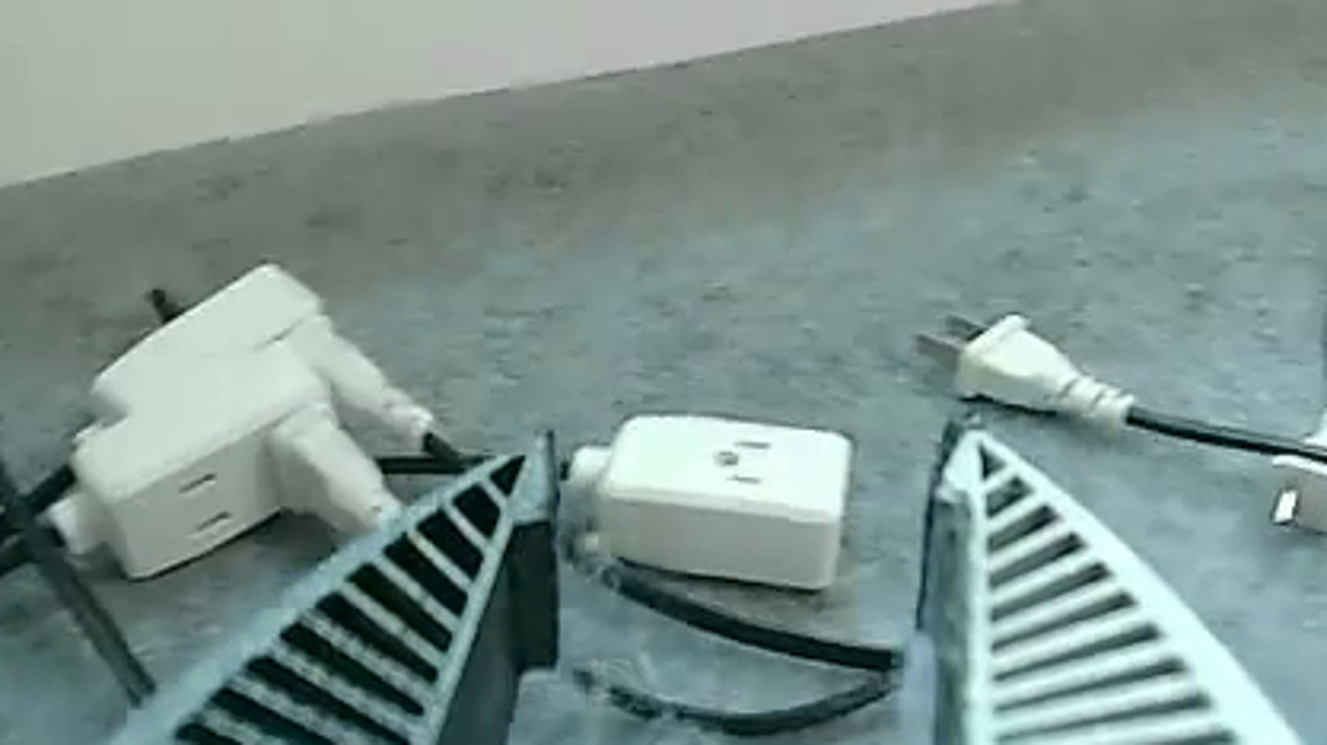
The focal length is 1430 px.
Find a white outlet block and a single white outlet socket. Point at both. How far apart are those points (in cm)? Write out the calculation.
White outlet block: pixel (221, 425), depth ≈ 30.6 cm
Single white outlet socket: pixel (720, 488), depth ≈ 29.1 cm
Offset in the image plane ≈ 10.6 cm
Depth offset = 30.6 - 29.1 = 1.5 cm
Straight-line distance = sqrt(offset in the image plane^2 + depth offset^2) = sqrt(10.6^2 + 1.5^2) = 10.7 cm
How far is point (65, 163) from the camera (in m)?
0.482
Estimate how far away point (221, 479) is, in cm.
30.6
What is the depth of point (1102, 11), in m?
0.564
